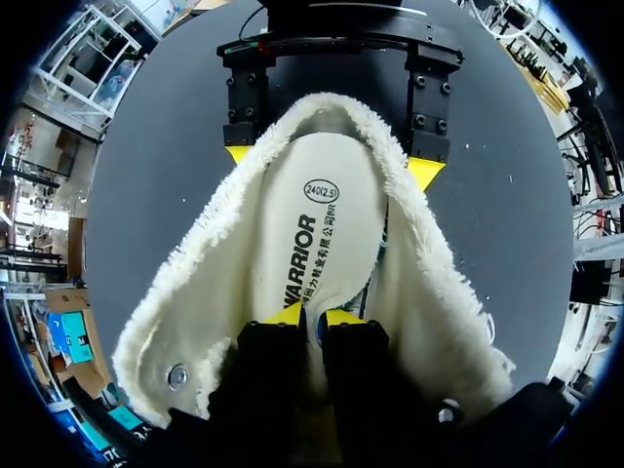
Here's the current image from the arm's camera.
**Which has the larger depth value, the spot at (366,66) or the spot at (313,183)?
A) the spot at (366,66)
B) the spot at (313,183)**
A) the spot at (366,66)

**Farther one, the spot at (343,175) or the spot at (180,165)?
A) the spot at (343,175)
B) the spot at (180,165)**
B) the spot at (180,165)

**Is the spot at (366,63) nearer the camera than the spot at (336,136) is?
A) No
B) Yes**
A) No

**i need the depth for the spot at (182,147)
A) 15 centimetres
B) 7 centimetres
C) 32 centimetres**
A) 15 centimetres

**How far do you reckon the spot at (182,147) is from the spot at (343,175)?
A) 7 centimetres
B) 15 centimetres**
B) 15 centimetres

